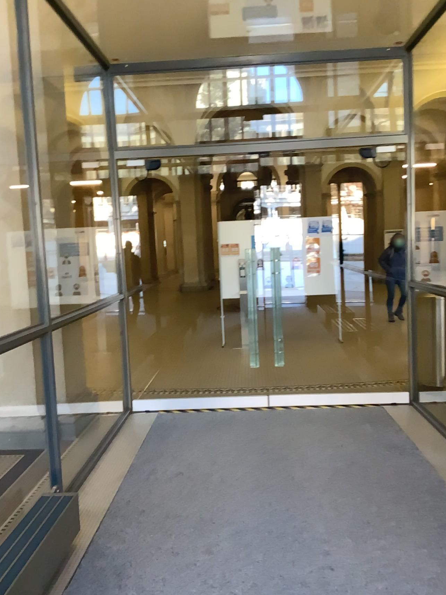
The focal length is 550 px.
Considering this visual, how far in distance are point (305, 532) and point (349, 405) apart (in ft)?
6.83

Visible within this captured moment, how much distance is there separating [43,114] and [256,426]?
3.10m

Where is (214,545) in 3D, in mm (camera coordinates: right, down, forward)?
(-43, 1298, 2903)

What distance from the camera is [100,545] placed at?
2938mm

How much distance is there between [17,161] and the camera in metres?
4.43

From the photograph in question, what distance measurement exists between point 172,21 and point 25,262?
2.23m

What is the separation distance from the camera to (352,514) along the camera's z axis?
3135mm

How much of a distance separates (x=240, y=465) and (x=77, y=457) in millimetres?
1190

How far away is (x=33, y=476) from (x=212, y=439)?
1.39 meters

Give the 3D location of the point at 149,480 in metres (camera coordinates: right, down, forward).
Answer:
(-0.49, 1.23, 3.73)

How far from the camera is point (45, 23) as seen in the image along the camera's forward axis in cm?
438

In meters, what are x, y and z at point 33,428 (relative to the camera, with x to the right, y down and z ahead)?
(-1.60, 1.11, 4.66)

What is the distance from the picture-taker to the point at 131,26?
399 centimetres

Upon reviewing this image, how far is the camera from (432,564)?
104 inches

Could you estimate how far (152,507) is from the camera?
11.1ft

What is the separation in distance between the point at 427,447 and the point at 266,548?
68.0 inches

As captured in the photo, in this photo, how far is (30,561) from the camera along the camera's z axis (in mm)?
2348

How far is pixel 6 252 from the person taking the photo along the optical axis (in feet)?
14.8
